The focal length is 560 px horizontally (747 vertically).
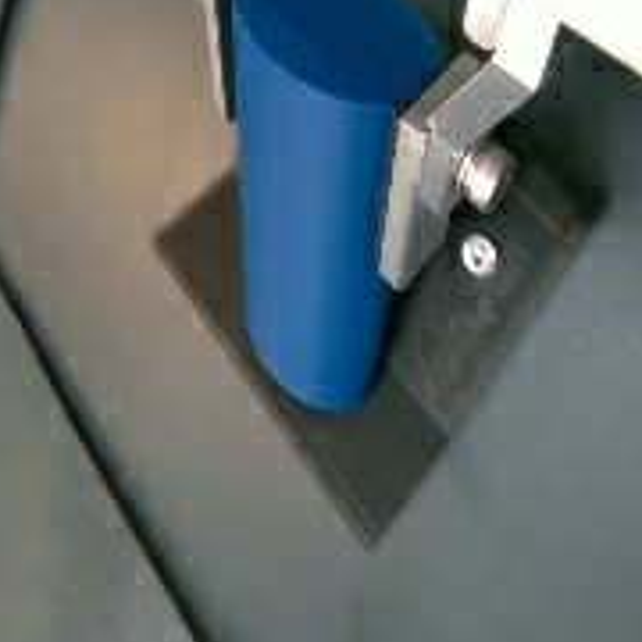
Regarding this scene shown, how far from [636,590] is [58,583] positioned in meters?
0.251

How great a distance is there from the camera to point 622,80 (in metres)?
0.165

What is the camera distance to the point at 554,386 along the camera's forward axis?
186 millimetres

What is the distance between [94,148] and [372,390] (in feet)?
0.587

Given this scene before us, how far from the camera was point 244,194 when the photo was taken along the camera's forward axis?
150mm

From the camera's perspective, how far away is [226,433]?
0.259 m

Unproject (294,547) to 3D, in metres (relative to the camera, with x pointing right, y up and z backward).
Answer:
(-0.012, -0.074, -0.248)

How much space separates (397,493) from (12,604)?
8.11 inches

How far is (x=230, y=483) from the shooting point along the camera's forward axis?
0.858 ft

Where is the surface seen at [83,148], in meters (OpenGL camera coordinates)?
(-0.126, 0.069, -0.285)

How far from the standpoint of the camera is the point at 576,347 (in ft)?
0.595

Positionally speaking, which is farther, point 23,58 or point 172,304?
point 23,58

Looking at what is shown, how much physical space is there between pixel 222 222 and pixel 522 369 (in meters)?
0.119

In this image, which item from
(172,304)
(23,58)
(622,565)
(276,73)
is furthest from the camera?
(23,58)

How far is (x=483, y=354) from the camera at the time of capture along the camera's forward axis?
18.9 centimetres

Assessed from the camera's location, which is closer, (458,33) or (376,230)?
(376,230)

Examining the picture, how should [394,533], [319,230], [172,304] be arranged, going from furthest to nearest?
[172,304] > [394,533] > [319,230]

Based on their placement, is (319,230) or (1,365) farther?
(1,365)

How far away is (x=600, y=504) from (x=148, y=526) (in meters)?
0.214

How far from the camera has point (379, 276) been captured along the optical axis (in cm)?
15.2

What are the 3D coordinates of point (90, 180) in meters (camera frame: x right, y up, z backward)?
(-0.121, 0.056, -0.285)

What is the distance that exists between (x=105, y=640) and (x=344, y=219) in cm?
22.1

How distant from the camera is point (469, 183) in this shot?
10.8cm
